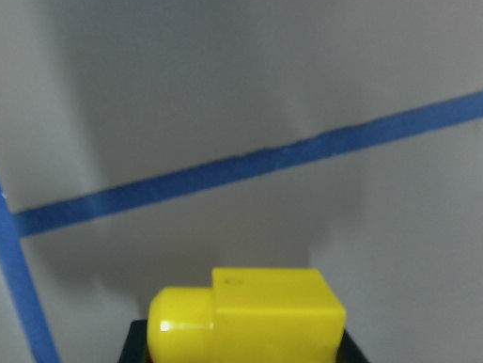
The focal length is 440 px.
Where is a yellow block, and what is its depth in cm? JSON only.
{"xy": [252, 339], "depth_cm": 13.0}
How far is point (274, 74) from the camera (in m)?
0.169
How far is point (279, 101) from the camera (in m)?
0.171
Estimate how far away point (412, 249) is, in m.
0.184
